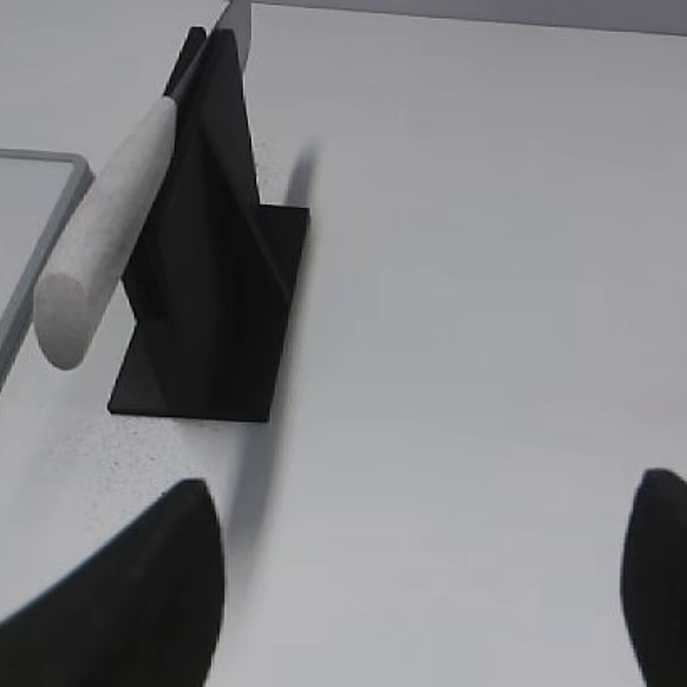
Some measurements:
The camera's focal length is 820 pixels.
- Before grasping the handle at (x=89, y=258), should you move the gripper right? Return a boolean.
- false
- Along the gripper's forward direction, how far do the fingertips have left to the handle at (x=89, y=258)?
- 16.0 cm along the approach axis.
